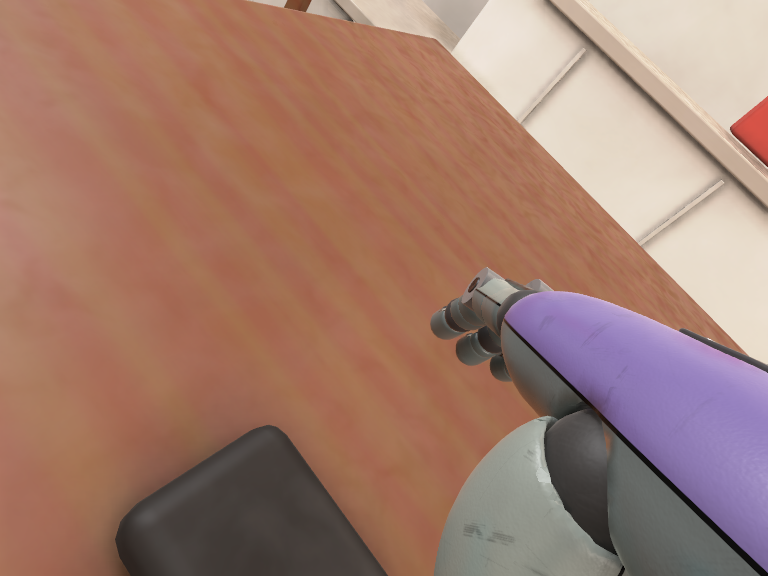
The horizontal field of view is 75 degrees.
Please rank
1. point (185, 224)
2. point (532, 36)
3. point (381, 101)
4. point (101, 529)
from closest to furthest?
point (101, 529) < point (185, 224) < point (381, 101) < point (532, 36)

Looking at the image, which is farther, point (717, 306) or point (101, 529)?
point (717, 306)

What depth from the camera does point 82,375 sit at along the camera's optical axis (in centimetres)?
22.3

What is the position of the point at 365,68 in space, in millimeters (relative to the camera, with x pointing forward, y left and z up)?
(655, 24, 290)

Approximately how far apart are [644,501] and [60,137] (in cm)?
34.7

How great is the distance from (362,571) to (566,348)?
165 millimetres

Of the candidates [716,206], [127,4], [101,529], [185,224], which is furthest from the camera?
[716,206]

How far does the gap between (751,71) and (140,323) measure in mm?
2080

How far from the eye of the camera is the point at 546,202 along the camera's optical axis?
29.22 inches

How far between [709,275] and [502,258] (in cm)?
80.2

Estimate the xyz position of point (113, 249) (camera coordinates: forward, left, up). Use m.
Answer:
(0.271, 0.148, 0.021)

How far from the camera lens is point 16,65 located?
1.026 ft

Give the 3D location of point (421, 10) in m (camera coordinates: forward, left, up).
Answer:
(1.413, -0.107, 0.790)

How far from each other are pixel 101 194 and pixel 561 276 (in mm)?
495

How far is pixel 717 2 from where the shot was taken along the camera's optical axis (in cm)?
164.4

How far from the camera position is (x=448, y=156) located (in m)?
0.632

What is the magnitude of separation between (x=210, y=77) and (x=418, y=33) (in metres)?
0.957

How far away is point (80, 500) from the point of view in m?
0.194

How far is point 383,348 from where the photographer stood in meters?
0.346

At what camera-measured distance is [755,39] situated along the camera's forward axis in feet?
5.327

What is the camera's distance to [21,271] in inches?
9.28

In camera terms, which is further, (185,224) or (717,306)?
(717,306)

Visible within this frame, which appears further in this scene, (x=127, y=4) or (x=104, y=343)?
(x=127, y=4)
